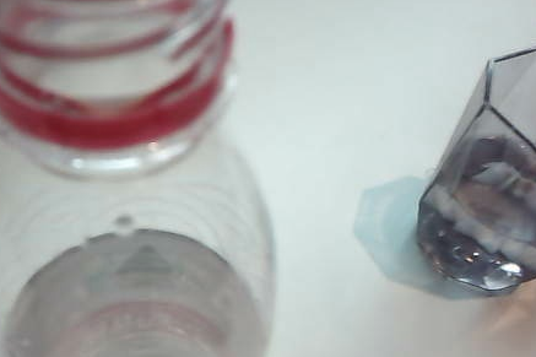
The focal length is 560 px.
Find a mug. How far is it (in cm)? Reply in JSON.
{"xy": [504, 183], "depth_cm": 24.2}
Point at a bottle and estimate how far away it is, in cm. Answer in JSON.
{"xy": [122, 288], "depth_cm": 29.2}
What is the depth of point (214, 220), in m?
0.320
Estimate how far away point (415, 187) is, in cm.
33.9
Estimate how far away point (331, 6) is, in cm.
45.5
